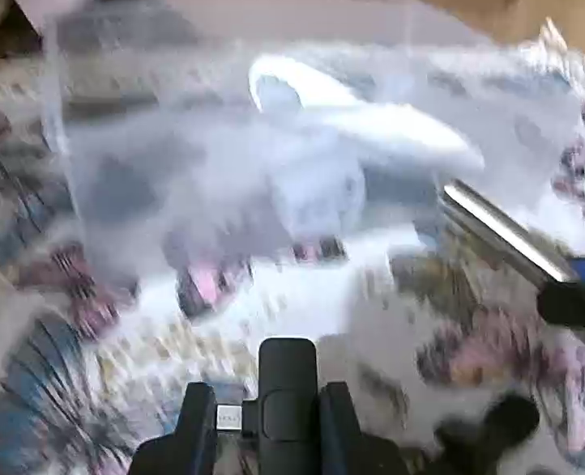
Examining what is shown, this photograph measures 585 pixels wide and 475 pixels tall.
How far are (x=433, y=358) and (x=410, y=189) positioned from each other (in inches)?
3.18

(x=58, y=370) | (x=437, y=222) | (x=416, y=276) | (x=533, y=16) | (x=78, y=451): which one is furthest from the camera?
(x=533, y=16)

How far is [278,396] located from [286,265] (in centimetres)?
9.9

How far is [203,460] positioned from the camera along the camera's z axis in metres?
0.09

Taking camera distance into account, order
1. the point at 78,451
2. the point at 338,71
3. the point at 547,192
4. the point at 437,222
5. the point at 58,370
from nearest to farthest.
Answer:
1. the point at 78,451
2. the point at 58,370
3. the point at 437,222
4. the point at 547,192
5. the point at 338,71

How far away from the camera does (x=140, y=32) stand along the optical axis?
278 mm

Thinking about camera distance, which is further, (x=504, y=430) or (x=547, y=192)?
(x=547, y=192)

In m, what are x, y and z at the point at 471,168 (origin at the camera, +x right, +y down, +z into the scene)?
(0.089, -0.035, 0.234)

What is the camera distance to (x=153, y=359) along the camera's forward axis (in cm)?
16.8

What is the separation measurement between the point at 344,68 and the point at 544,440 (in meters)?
0.31

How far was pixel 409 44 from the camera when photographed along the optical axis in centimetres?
35.2

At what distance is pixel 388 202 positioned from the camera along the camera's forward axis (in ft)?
0.74

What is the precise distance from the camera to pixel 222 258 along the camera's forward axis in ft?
0.68

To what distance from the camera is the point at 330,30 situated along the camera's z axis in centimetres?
33.2

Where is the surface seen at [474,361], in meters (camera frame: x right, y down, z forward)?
(0.074, 0.049, 0.188)

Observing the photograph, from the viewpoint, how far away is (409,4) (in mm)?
332

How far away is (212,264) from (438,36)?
0.23m

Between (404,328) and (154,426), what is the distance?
0.10 m

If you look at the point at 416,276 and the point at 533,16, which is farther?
the point at 533,16

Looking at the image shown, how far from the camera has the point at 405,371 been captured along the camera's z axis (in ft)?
0.59

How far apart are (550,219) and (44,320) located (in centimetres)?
27.4

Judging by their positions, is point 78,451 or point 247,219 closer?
point 78,451

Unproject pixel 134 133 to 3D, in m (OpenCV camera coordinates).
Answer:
(-0.049, -0.033, 0.148)
